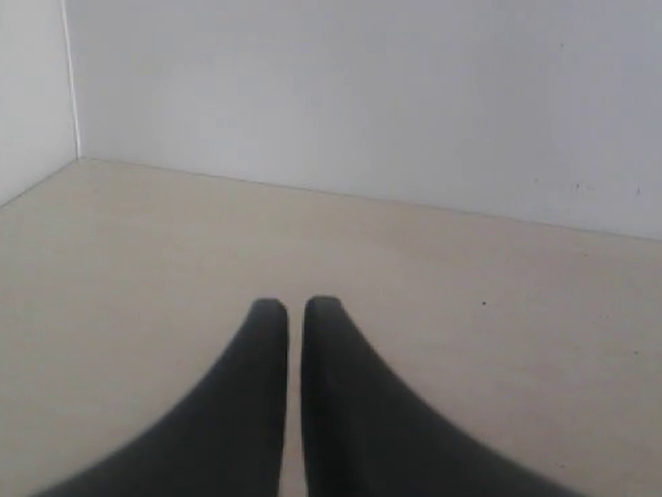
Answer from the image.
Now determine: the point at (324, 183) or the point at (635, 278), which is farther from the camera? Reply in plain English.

That's the point at (324, 183).

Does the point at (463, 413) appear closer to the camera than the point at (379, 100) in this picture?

yes

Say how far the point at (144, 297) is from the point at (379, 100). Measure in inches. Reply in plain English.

It comes to 11.5 in.

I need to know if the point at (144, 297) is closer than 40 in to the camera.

yes

